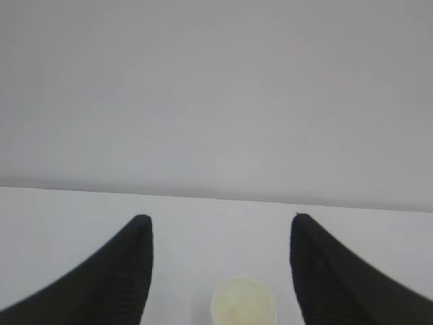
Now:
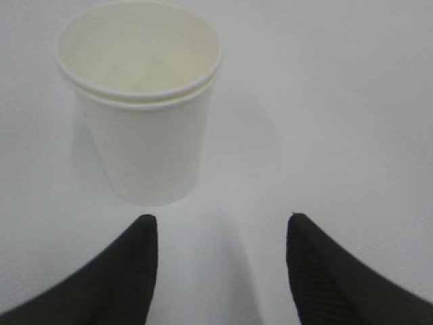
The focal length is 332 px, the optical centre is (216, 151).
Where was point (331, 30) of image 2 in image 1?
hidden
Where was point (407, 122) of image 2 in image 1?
out of view
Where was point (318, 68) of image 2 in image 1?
hidden
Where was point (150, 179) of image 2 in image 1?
out of view
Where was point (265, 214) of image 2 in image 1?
out of view
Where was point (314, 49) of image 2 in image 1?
hidden
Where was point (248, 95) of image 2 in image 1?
[290, 309]
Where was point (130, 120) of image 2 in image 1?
out of view
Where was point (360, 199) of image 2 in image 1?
out of view
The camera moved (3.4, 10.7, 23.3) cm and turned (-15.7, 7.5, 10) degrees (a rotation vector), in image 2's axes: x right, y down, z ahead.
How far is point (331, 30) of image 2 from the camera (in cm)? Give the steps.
In image 1: hidden, so can't triangulate
Depth by eye ≈ 33.7 cm
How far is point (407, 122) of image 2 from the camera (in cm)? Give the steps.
In image 1: out of view, so can't triangulate
Depth by eye ≈ 24.1 cm
